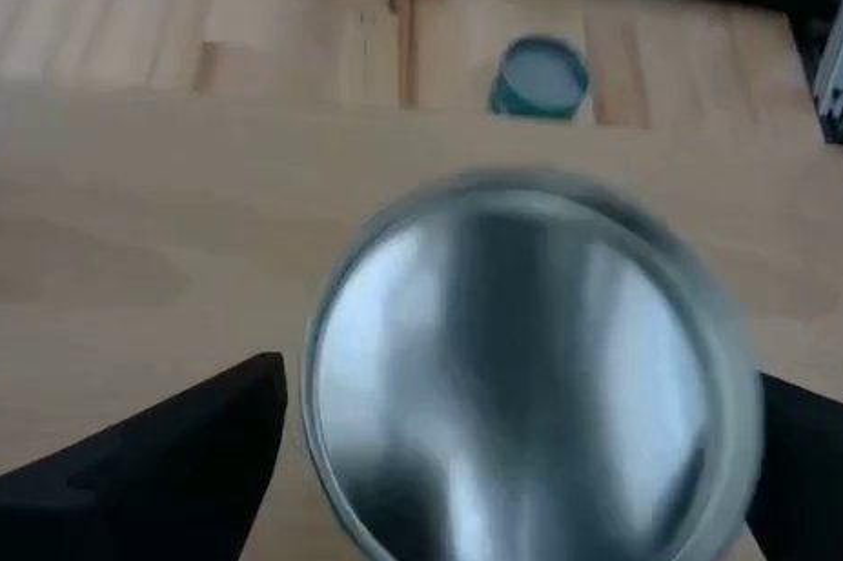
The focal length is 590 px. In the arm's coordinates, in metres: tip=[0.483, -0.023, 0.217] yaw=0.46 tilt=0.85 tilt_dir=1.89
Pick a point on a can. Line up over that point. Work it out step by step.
Can: at (530, 428)
Going straight down, the gripper lands at: (506, 389)
Gap right in the image ≈ -0.004 m
Gap up in the image ≈ -0.015 m
Image right, in the arm's axes = (cos(yaw), sin(yaw)) = (cos(0.46), sin(0.46)) = (0.896, 0.444)
Image up, in the arm's axes = (-sin(yaw), cos(yaw)) = (-0.444, 0.896)
Move = gap right * image right + gap up * image up = -0.004 * (0.896, 0.444) + (-0.015) * (-0.444, 0.896) = (0.003, -0.015) m
Goal = tip + move = (0.483, -0.023) + (0.003, -0.015) = (0.486, -0.038) m
Distance to move = sqrt(0.003^2 + (-0.015)^2) = 0.015 m
Lined up to begin with (within 0.02 m)? 0.015 < 0.02, so yes
